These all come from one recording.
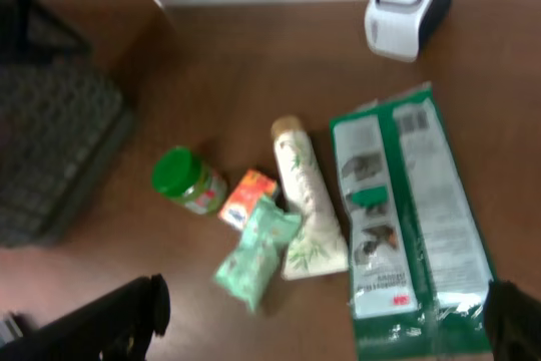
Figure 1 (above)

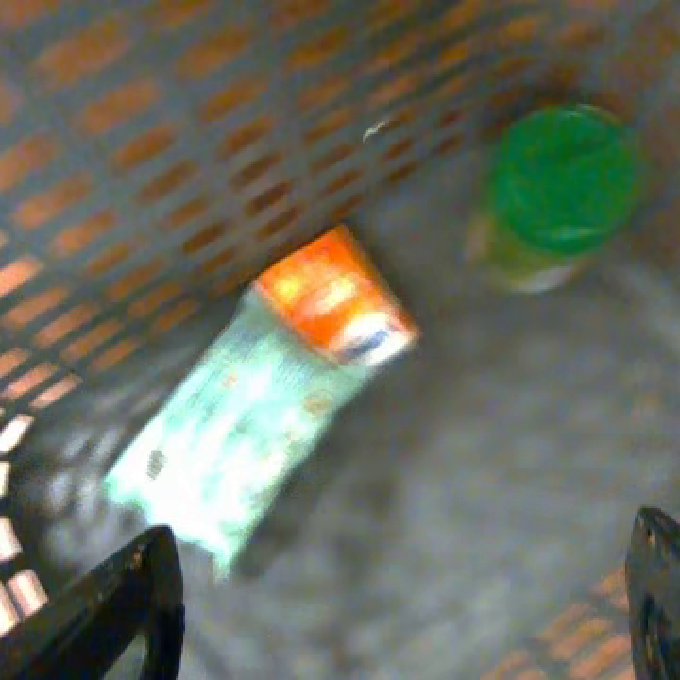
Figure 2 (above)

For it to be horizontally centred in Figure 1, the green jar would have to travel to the right.
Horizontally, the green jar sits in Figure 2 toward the right.
